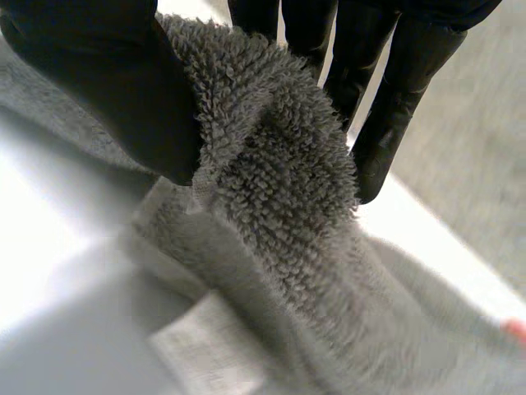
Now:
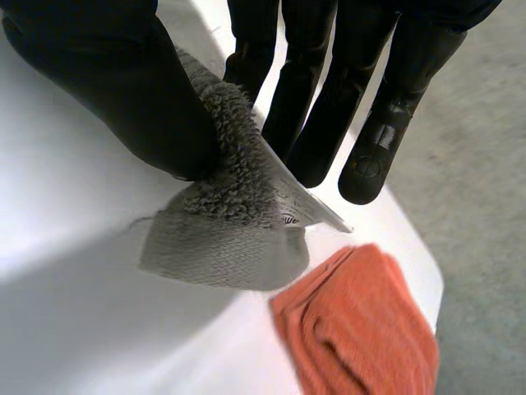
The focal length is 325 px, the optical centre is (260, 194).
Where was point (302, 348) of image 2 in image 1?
out of view
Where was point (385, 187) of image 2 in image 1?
[456, 238]
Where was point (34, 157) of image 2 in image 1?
[85, 299]
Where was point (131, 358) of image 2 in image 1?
out of view
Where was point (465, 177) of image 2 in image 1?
out of view
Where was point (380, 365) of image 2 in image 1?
out of view
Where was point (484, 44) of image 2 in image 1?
out of view
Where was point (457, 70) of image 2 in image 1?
[512, 98]
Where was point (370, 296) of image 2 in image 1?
out of view
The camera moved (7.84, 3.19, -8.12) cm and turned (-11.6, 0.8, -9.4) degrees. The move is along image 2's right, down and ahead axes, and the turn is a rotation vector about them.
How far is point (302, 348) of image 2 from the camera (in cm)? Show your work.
In image 1: out of view, so can't triangulate
Estimated depth ≈ 29.5 cm
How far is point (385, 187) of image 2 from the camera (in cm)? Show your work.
In image 1: (456, 238)
Lens distortion: small
Corrected for the turn = (456, 238) rotated by (11.6, -0.8, 9.4) degrees = (443, 202)
Parallax in x = 443 - 385 = 58 px
Pixels from centre = 443 - 260 = 183 px
Depth = (focal length × move right - pixels from centre × move ahead) / parallax = (325 × 7.84 - 183 × (-8.12)) / 58 = (2548 - (-1485.96)) / 58 = 4033.96 / 58 = 69.6 cm
